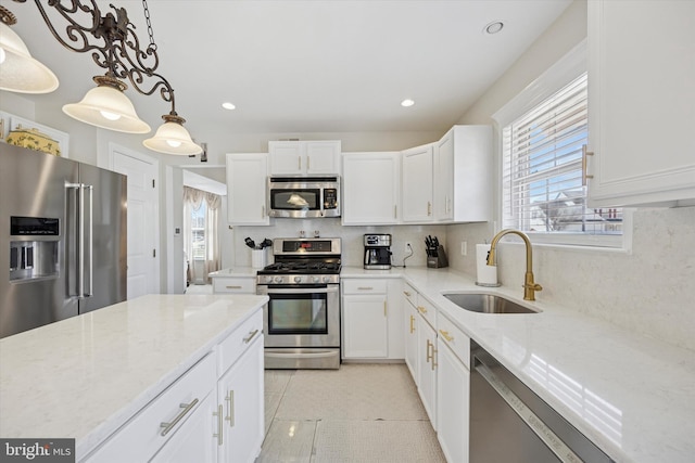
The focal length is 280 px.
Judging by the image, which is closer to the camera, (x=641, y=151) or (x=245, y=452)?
(x=641, y=151)

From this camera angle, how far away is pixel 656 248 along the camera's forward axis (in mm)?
1028

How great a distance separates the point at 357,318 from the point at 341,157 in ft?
5.61

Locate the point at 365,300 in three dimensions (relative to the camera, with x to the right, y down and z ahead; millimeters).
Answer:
(177, 685, 2750)

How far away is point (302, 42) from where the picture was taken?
5.84 feet

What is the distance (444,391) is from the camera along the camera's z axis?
1.51 meters

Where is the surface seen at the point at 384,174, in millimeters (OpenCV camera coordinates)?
(413, -635, 3078)

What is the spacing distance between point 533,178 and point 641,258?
2.75ft

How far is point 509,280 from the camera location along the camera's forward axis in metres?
1.97

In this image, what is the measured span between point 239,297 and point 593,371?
1.53 metres

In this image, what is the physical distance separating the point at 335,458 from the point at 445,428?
2.20 ft

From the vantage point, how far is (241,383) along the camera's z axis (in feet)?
4.21

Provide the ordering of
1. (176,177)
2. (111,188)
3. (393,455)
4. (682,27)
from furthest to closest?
(176,177), (111,188), (393,455), (682,27)

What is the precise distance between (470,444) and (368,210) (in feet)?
7.33

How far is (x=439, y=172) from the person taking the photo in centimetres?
262

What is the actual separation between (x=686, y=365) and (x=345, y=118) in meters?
2.89

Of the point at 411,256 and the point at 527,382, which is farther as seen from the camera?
the point at 411,256

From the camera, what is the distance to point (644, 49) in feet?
2.45

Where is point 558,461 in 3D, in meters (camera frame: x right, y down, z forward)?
(0.53, 0.58, 0.70)

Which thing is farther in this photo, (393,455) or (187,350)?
(393,455)

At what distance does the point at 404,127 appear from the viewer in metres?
3.26

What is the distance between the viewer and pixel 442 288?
6.46ft

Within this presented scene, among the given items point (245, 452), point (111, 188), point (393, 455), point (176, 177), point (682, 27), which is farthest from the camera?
point (176, 177)
